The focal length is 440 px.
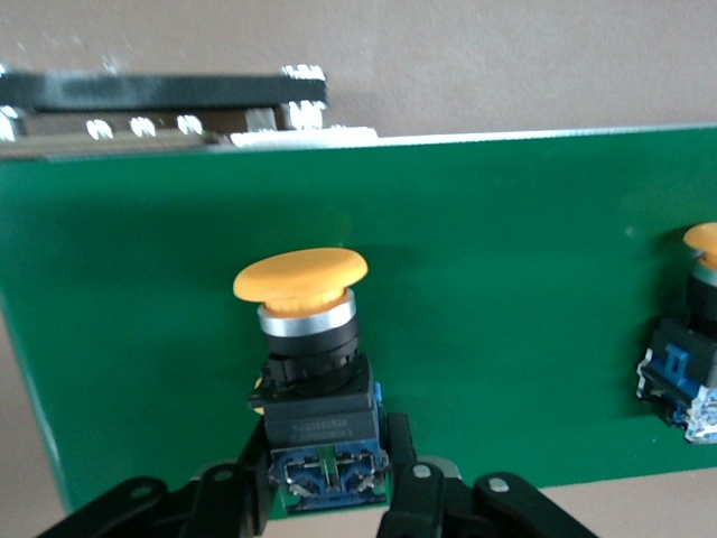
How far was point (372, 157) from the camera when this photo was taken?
0.143 meters

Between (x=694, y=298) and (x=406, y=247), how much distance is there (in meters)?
0.108

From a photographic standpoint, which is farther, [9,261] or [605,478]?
[605,478]

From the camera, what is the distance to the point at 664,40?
20.9cm

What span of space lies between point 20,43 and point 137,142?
0.330 feet

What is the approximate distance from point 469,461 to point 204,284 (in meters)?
0.127

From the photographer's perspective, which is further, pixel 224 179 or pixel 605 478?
pixel 605 478

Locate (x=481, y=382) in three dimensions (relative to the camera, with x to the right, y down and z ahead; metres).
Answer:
(0.047, 0.042, 0.169)

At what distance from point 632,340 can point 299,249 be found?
13.6 centimetres

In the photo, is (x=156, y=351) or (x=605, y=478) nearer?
(x=156, y=351)

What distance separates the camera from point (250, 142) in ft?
0.456

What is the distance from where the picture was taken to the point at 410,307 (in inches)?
6.22

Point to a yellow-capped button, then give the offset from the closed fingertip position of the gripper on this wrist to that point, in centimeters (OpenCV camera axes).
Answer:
(307, 359), offset (-0.5, -3.9, -4.4)

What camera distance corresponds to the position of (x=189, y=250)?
0.145m

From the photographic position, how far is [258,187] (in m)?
0.142

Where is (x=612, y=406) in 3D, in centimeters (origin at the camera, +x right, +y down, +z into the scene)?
(10.4, 5.5, 17.9)

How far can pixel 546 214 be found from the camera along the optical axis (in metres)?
0.154

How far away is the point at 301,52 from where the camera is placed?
7.66 inches
